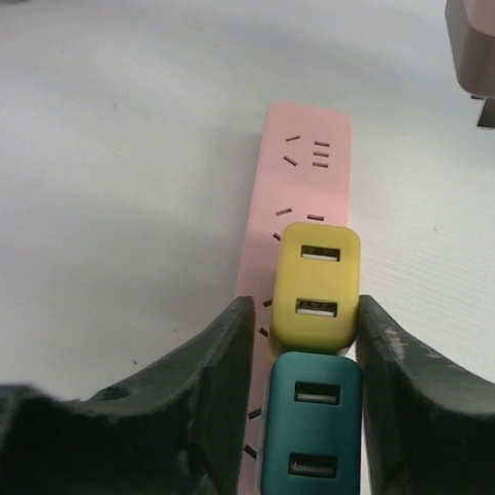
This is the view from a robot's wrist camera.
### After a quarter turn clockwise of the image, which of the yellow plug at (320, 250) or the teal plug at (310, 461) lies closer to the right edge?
The yellow plug.

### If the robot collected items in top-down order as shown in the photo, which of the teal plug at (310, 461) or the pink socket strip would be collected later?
The teal plug.

